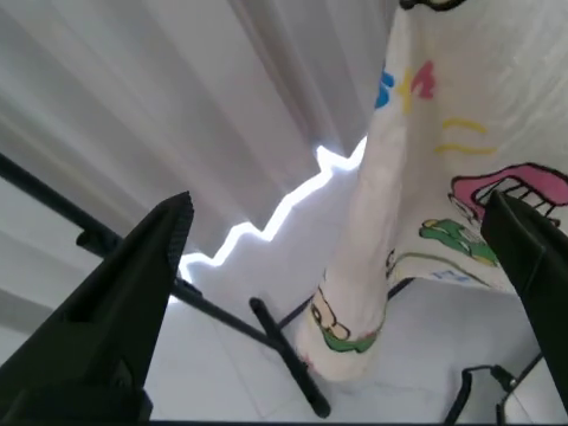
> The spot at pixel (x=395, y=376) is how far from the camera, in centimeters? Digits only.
95
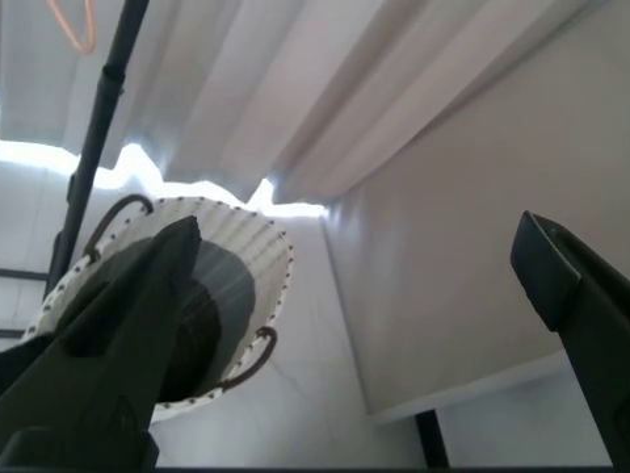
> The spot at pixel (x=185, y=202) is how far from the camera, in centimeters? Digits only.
80
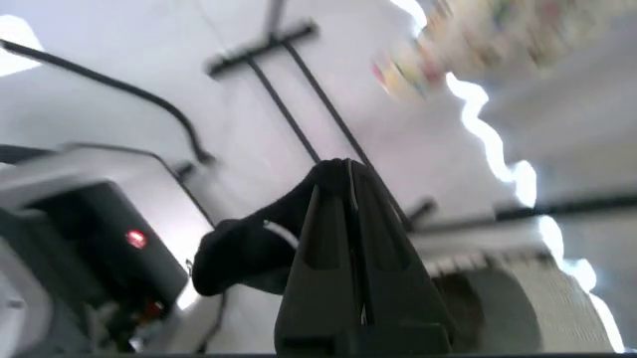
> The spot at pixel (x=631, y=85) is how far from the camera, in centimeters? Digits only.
71
